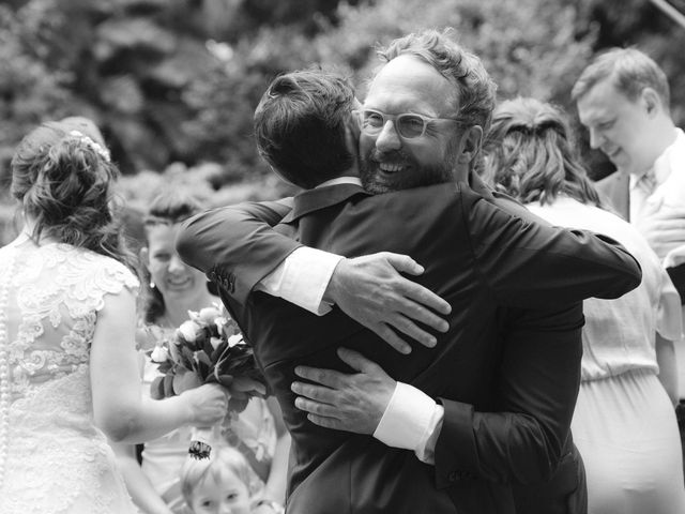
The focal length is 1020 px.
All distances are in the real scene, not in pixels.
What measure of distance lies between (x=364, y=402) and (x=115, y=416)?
1155mm

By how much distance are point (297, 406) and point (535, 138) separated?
5.30 ft

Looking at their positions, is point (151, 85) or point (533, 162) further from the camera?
point (151, 85)

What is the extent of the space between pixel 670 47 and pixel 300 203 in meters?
12.4

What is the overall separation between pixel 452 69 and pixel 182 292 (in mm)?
2531

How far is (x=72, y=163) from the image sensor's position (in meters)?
3.47

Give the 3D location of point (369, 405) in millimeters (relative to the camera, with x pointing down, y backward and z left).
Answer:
(362, -2484, -67)

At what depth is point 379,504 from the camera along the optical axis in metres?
2.49

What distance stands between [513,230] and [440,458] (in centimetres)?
59

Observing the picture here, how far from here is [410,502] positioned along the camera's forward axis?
2502 mm

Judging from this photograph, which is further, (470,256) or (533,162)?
(533,162)

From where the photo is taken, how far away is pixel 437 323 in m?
2.41

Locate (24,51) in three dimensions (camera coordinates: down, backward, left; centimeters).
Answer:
(-358, -1780, 557)

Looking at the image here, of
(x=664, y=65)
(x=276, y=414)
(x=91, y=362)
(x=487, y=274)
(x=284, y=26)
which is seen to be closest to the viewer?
(x=487, y=274)

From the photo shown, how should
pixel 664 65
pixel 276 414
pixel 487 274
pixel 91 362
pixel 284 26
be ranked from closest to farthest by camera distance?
pixel 487 274 < pixel 91 362 < pixel 276 414 < pixel 664 65 < pixel 284 26

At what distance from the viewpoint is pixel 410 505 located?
250 centimetres

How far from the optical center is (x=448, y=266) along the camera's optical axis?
2.45 metres

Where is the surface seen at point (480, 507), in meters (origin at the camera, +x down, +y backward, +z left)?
(0.63, -2.57, -0.35)

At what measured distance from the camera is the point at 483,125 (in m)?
2.67

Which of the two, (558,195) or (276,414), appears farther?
(276,414)

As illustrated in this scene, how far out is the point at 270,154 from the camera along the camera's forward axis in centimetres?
266

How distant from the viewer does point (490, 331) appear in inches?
98.7

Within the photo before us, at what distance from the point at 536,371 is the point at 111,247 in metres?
1.69
